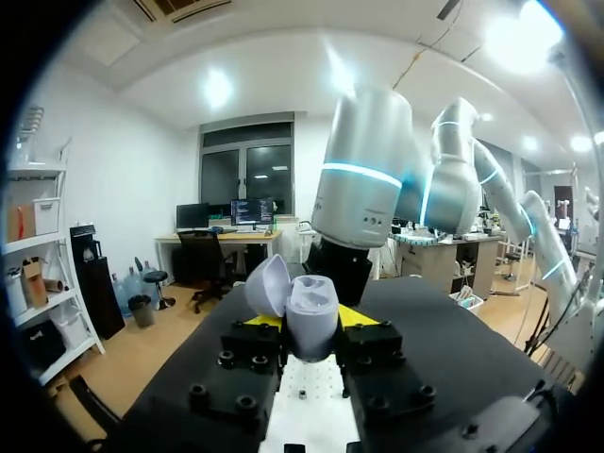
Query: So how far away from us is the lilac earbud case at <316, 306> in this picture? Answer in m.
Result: The image puts the lilac earbud case at <316, 306> at a depth of 0.1 meters.
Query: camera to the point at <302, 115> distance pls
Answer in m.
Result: Along the camera's viewing axis, the point at <302, 115> is 2.7 meters out.
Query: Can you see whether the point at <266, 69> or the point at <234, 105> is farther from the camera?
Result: In terms of distance to the camera, between the point at <266, 69> and the point at <234, 105> the larger belongs to the point at <234, 105>.
